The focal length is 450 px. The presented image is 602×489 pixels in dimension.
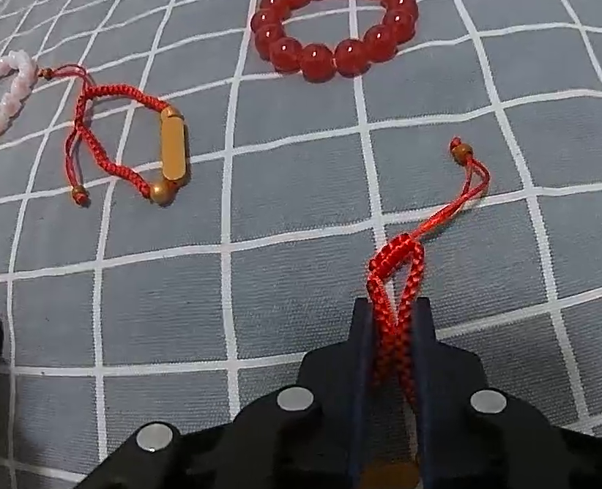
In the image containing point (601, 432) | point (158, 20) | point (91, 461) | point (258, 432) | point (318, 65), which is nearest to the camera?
point (258, 432)

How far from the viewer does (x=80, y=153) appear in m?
0.18

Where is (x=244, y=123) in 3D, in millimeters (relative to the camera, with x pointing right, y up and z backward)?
(-22, 44, -163)

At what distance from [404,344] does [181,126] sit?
0.11 meters

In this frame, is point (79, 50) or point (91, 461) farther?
point (79, 50)

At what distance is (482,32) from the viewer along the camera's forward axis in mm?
157

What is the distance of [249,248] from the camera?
141 mm

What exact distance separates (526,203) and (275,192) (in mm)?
81

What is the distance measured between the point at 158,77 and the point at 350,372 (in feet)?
0.53

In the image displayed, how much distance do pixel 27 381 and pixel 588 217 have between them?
204mm

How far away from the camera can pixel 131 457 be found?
0.06 metres

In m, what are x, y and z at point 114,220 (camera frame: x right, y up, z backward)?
(-0.069, 0.007, -0.157)

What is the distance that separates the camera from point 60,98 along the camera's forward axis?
0.656ft

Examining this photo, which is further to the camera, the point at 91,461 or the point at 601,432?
the point at 91,461

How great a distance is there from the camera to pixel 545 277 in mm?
117

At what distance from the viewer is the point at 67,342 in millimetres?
143

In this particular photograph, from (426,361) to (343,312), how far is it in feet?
0.14

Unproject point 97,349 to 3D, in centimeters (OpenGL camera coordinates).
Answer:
(-7.0, -3.6, -13.9)

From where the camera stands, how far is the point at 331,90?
162 millimetres

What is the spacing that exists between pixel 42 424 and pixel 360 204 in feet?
0.46

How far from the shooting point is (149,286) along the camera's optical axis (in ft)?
0.47

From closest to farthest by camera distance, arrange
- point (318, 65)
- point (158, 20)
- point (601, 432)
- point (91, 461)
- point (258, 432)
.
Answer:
point (258, 432) → point (601, 432) → point (91, 461) → point (318, 65) → point (158, 20)
